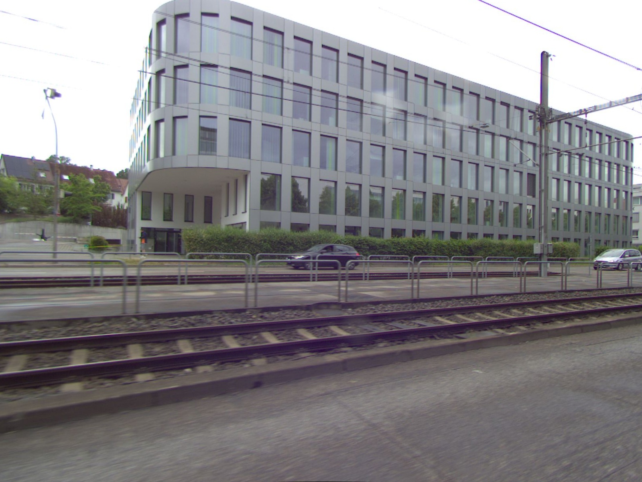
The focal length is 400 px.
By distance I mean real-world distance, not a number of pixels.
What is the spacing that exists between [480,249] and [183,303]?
2876 centimetres

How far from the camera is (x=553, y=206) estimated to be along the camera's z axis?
161 feet

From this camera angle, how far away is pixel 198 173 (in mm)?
31458

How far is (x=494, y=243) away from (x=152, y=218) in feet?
108

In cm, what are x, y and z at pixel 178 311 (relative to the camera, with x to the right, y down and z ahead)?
(-259, 123, 722)

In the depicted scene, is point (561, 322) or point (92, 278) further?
point (92, 278)

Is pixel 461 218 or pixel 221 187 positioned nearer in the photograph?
pixel 221 187

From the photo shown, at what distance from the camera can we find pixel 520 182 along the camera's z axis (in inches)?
1787

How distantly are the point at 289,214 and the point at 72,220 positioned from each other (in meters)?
42.6

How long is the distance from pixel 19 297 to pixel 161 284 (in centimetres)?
344

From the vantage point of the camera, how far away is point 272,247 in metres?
25.1

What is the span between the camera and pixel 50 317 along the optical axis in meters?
6.37

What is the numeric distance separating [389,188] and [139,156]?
22.7 meters

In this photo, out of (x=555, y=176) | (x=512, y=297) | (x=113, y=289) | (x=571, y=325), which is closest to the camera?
(x=571, y=325)

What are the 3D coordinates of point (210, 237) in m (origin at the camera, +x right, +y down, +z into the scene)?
(-6.47, -0.21, 23.21)

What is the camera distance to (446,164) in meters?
39.2

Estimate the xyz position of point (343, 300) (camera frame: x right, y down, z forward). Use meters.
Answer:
(0.51, 1.30, 8.93)

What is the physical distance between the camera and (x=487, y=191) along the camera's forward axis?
42402 mm

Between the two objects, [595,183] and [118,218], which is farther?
[118,218]

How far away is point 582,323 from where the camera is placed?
711cm

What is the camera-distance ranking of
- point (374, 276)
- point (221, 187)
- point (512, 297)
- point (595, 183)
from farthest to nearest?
point (595, 183) > point (221, 187) > point (374, 276) > point (512, 297)

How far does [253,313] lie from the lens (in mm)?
7751

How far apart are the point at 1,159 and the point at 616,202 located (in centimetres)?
10348
